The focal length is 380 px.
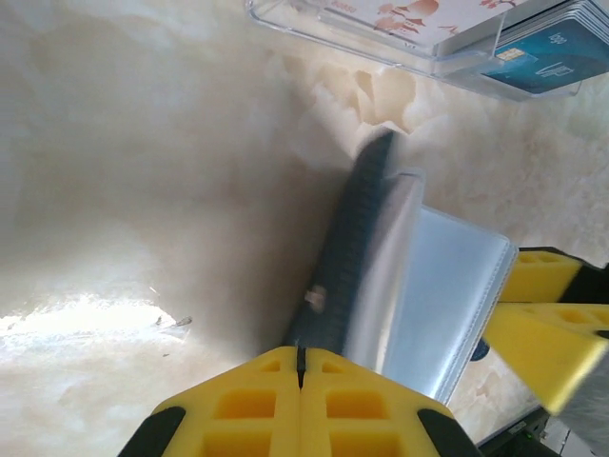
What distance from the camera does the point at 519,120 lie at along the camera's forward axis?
24.4 centimetres

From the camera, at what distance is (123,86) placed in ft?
0.347

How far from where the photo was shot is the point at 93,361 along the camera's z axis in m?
0.123

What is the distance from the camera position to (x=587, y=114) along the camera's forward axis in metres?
0.310

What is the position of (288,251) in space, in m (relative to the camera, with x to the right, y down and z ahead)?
(-0.004, 0.009, 0.159)

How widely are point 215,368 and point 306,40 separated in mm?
133

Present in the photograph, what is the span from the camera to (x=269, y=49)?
12.9 cm

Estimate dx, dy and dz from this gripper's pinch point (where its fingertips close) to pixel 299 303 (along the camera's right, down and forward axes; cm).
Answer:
(0.0, -0.2, 7.8)

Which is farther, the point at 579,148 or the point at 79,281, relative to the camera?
the point at 579,148

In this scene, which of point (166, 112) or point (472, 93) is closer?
point (166, 112)

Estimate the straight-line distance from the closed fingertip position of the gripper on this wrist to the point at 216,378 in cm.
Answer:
2.6

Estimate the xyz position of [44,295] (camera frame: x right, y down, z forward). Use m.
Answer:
(-0.075, 0.019, 0.109)

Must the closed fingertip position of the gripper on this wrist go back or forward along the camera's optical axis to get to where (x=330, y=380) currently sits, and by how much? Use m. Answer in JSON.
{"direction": "back", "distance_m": 0.020}

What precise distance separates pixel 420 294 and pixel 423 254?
0.015m

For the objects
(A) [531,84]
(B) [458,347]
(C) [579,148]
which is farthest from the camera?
(C) [579,148]

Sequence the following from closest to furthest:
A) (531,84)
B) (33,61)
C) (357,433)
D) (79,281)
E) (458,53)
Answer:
1. (357,433)
2. (33,61)
3. (79,281)
4. (458,53)
5. (531,84)

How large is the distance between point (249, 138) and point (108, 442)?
121mm

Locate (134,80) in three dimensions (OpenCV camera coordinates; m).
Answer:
(-0.047, -0.044, 0.107)

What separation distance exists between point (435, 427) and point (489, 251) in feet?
0.300

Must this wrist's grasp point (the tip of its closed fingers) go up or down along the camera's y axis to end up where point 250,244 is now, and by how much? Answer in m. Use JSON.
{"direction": "up", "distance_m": 0.029}

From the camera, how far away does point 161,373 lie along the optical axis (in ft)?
0.458

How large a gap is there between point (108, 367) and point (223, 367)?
0.151 ft

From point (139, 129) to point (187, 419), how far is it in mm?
85

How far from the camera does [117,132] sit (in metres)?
0.108

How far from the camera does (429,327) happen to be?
13.6 centimetres

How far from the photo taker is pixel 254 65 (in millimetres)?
127

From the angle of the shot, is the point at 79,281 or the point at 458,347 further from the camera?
the point at 458,347
